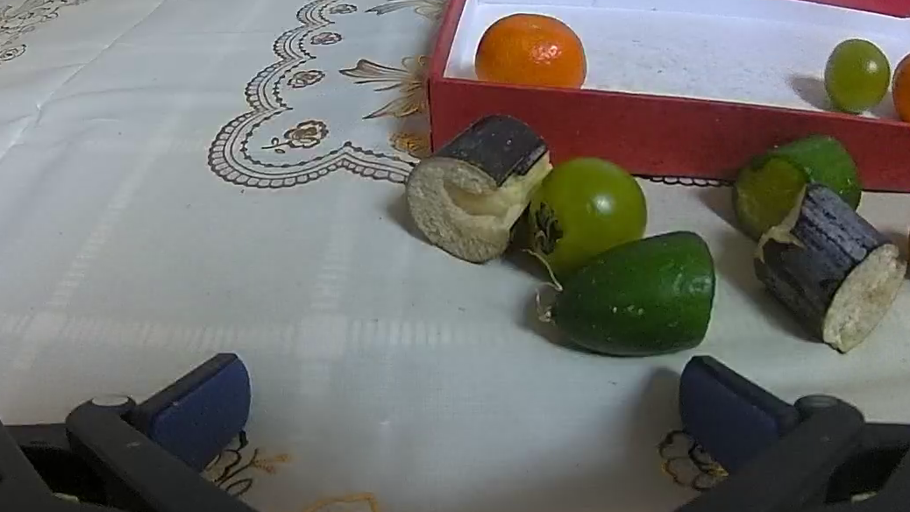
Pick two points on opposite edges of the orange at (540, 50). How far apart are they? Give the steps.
Actual size ≈ 4.2 cm
Edge pixels: (477, 47), (584, 53)
Size in pixels = √((584 - 477)² + (53 - 47)²) = 107 px
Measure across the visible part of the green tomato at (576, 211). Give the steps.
Actual size ≈ 3.7 cm
Edge pixels: (515, 239), (638, 183)
Size in pixels = √((638 - 515)² + (239 - 183)²) = 135 px
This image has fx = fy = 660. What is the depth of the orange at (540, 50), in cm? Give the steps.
Depth = focal length × actual size / size in pixels = 660 × 4.2 / 107 = 25.9 cm
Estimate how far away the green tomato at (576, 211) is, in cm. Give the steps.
Depth = focal length × actual size / size in pixels = 660 × 3.7 / 135 = 18.1 cm
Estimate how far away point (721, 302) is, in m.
0.173
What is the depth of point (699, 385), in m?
0.124
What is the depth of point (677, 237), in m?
0.155
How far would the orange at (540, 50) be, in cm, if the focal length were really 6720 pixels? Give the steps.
Depth = focal length × actual size / size in pixels = 6720 × 4.2 / 107 = 263.8 cm
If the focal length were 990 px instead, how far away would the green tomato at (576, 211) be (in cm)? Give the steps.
Depth = focal length × actual size / size in pixels = 990 × 3.7 / 135 = 27.1 cm
